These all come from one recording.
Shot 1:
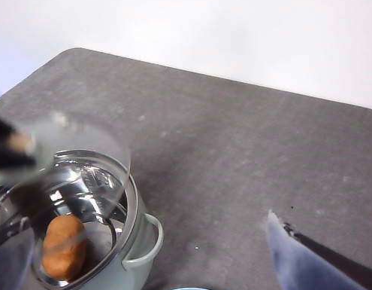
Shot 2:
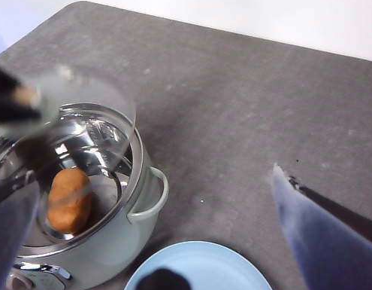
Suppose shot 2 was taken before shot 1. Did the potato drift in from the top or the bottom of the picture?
The top.
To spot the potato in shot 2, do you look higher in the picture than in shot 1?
Yes.
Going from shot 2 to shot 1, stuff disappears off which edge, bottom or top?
Bottom.
